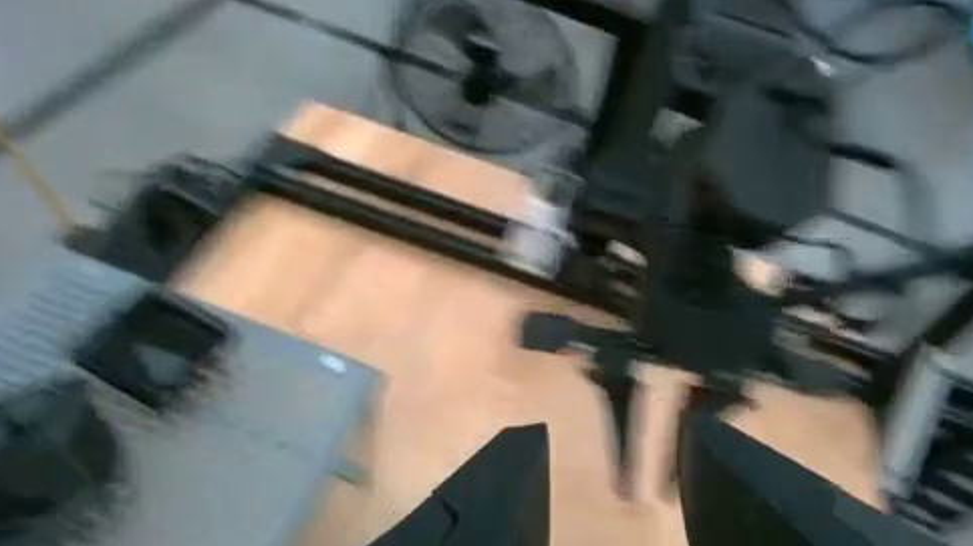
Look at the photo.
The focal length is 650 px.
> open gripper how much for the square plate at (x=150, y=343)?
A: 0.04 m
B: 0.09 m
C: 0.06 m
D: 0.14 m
C
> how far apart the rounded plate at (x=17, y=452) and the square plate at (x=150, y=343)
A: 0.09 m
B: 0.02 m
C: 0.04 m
A
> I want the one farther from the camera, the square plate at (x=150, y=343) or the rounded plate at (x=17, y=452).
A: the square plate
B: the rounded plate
A
